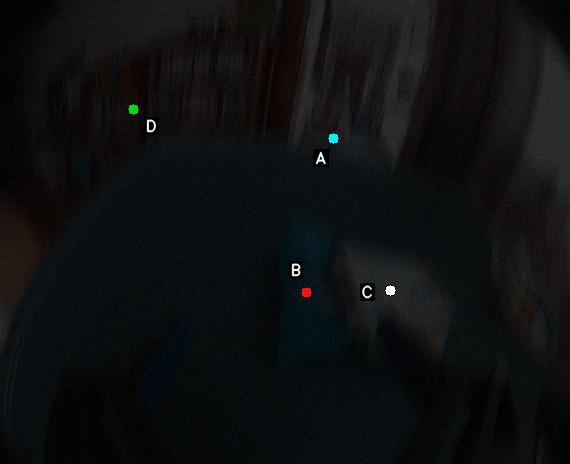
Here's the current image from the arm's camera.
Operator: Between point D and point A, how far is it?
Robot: 2.707m
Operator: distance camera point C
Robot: 0.140m
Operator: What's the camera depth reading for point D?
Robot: 1.121m
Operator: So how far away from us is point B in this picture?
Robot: 0.153m
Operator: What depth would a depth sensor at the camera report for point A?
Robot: 3.099m
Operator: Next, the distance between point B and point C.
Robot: 0.060m
